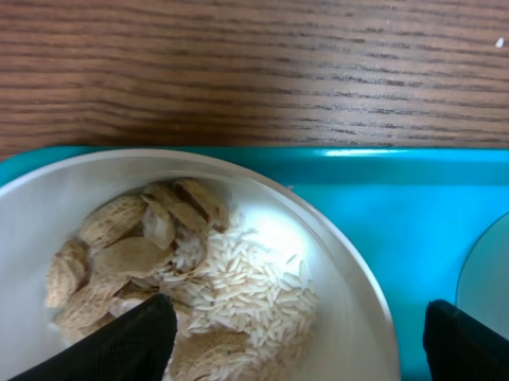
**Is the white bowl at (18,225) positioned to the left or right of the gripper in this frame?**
left

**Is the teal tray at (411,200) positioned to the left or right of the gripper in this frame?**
right

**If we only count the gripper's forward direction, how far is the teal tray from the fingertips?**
approx. 4.2 centimeters

